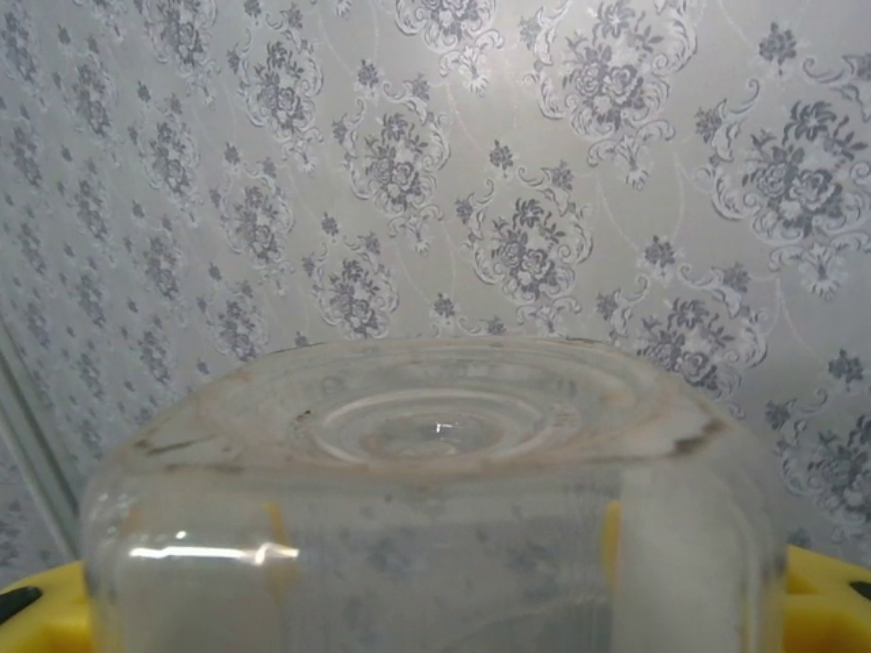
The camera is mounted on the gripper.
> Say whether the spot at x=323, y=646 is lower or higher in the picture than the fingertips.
lower
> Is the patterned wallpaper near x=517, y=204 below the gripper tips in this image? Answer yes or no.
no
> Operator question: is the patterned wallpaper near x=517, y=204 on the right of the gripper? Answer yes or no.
yes
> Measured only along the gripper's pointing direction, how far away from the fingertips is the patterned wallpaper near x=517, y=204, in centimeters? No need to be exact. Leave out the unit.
19
